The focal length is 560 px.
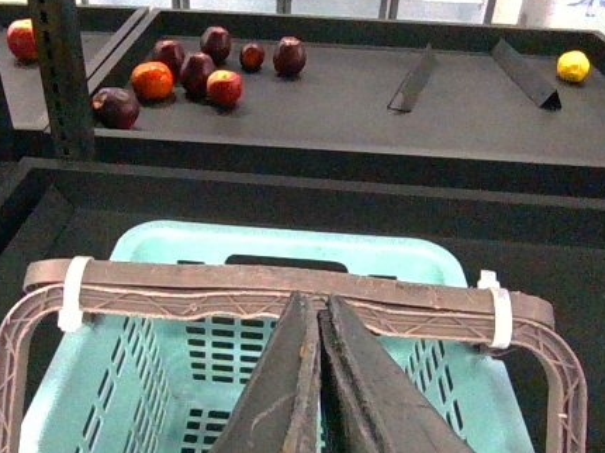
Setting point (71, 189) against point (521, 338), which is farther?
point (71, 189)

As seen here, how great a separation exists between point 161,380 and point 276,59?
3.089ft

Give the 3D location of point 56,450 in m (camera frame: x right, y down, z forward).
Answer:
(-0.145, 0.132, 0.328)

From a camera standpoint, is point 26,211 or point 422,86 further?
point 422,86

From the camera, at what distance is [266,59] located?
1.40 m

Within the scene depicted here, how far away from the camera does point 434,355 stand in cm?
46.1

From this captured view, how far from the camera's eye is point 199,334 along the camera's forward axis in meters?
0.53

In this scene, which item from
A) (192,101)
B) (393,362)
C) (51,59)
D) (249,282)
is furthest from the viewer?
(192,101)

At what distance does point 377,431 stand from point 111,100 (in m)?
1.03

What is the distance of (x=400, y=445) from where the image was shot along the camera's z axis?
0.07m

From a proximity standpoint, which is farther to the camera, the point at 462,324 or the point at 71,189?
the point at 71,189

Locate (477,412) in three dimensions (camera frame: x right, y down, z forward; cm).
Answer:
(11.1, 11.8, 37.3)

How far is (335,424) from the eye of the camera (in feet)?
0.28

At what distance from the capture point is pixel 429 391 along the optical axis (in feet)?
1.49

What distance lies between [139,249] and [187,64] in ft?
2.66

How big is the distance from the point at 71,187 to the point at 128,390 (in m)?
0.45

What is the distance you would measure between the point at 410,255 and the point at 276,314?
23.3cm

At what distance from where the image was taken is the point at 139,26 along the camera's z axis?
53.77 inches

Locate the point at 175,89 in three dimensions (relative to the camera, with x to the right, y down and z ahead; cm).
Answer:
(-28.3, -30.5, 121.6)

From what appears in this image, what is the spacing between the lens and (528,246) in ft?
2.67

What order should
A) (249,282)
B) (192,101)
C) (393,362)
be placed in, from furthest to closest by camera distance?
(192,101), (249,282), (393,362)

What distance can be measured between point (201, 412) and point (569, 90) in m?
1.15

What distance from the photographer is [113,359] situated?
41.2 centimetres
